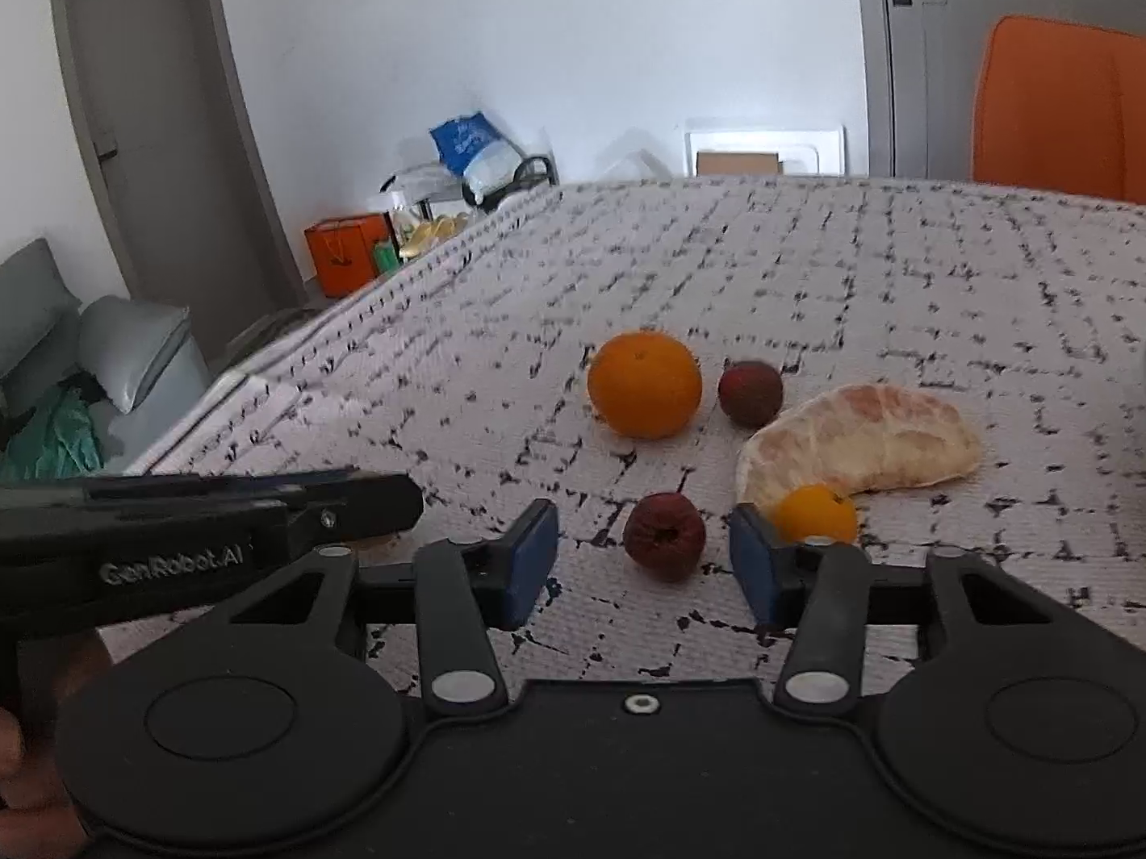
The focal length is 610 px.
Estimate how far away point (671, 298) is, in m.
0.314
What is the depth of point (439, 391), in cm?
27.6
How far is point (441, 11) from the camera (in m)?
1.703
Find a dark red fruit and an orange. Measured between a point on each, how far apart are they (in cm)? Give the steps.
Dark red fruit: pixel (662, 530), depth ≈ 16.7 cm
Orange: pixel (645, 381), depth ≈ 21.4 cm
Offset across the image ≈ 4.2 cm
Depth offset = 21.4 - 16.7 = 4.7 cm
Total distance = sqrt(offset across the image^2 + depth offset^2) = sqrt(4.2^2 + 4.7^2) = 6.3 cm
